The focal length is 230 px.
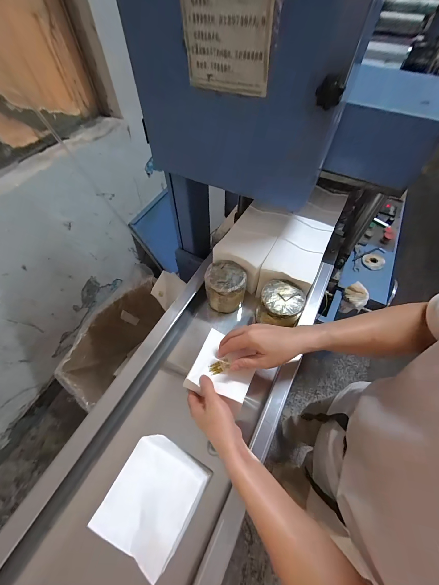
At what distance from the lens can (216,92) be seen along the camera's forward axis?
17.49 inches

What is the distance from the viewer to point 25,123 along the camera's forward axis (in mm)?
872

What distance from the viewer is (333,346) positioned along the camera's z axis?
376 mm

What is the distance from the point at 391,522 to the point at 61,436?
1562mm

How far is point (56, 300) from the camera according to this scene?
1.118 meters

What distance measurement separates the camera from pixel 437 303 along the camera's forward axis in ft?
1.143

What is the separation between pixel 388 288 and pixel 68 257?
138.0 cm

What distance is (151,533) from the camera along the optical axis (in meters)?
0.295

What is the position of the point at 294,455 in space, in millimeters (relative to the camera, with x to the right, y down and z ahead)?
(410, 890, 1217)

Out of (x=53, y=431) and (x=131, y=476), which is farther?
(x=53, y=431)

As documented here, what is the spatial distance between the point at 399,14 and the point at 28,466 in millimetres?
3064

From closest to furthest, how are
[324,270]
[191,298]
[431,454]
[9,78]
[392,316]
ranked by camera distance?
[431,454]
[392,316]
[191,298]
[324,270]
[9,78]

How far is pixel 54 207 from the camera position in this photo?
0.963 m

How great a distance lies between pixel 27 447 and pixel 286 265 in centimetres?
156.1

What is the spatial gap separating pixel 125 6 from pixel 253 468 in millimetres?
752

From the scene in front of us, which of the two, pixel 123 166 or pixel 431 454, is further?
pixel 123 166

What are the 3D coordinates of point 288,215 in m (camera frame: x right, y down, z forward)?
(0.182, -0.200, 0.613)

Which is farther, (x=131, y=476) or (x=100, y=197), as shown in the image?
(x=100, y=197)

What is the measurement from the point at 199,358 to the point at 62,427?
1335 millimetres

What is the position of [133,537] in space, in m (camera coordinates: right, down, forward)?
(-0.113, 0.326, 0.292)

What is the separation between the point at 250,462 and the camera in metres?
0.320

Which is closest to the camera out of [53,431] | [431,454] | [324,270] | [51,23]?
[431,454]

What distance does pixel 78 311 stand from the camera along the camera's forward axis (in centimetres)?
124.9
